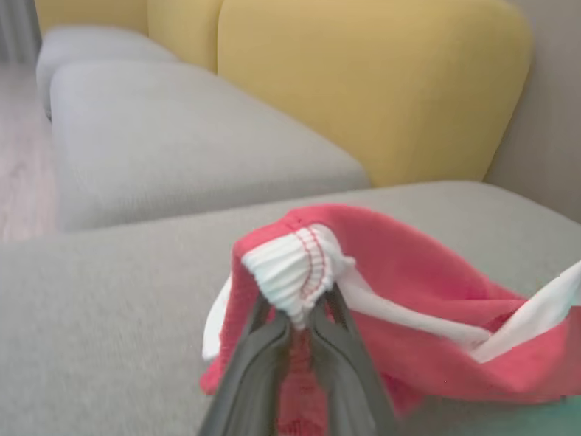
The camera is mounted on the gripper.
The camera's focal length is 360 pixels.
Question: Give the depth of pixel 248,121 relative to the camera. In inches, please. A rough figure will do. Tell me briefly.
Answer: Pixel 248,121 has a depth from the camera of 33 inches.

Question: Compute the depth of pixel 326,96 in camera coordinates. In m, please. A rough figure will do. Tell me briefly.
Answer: The depth of pixel 326,96 is 0.94 metres.

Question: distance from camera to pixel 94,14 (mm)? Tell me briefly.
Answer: The camera sees pixel 94,14 at a depth of 2397 millimetres.

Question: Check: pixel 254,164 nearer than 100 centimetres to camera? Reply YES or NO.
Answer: YES.

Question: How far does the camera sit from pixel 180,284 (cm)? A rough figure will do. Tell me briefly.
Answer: Pixel 180,284 lies at roughly 31 centimetres from the camera.

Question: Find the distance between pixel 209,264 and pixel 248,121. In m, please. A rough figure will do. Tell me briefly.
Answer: Between pixel 209,264 and pixel 248,121, the distance is 0.56 metres.

